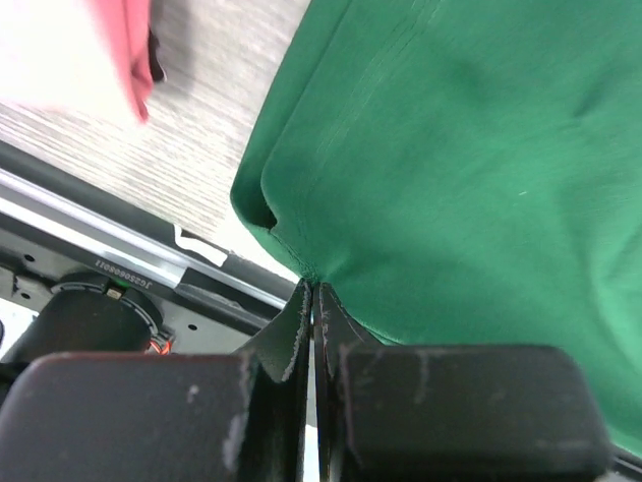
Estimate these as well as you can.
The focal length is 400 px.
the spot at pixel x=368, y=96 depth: 15.5 centimeters
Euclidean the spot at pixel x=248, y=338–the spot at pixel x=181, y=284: 5.6 centimeters
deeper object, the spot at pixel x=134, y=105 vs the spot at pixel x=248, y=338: The spot at pixel x=248, y=338
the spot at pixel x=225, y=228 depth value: 21.0 centimeters
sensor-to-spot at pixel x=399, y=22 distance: 13.8 centimeters
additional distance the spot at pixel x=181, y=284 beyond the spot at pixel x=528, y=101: 9.4 centimeters
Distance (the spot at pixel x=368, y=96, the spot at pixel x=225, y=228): 10.1 centimeters
